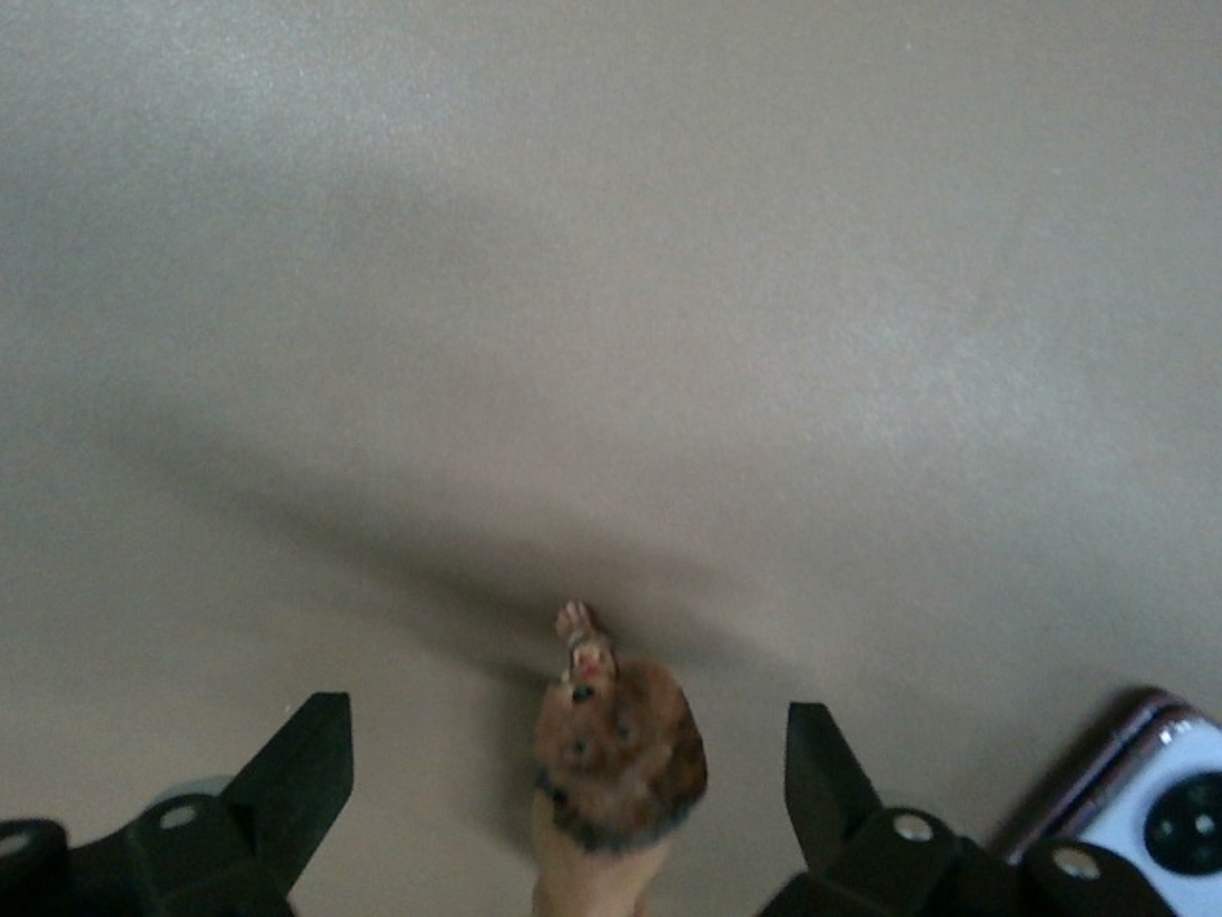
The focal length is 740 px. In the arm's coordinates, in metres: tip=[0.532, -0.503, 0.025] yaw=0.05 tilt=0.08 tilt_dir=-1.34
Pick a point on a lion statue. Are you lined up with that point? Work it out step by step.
Lion statue: pixel (617, 749)
Spot straight below the gripper: (570, 746)
Offset right in the picture ≈ 0.011 m
Offset up in the picture ≈ 0.019 m
Picture right, in the arm's axes = (cos(yaw), sin(yaw)) = (cos(0.05), sin(0.05)) = (0.999, 0.050)
Picture up, in the arm's axes = (-sin(yaw), cos(yaw)) = (-0.050, 0.999)
Move = offset right × picture right + offset up × picture up = 0.011 × (0.999, 0.050) + 0.019 × (-0.050, 0.999) = (0.010, 0.020) m
Target = tip + move = (0.532, -0.503) + (0.010, 0.020) = (0.542, -0.483) m
Length of the move = √(0.010² + 0.020²) = 0.022 m
Lined up (within 0.02 m)? 0.022 ≥ 0.02, so no
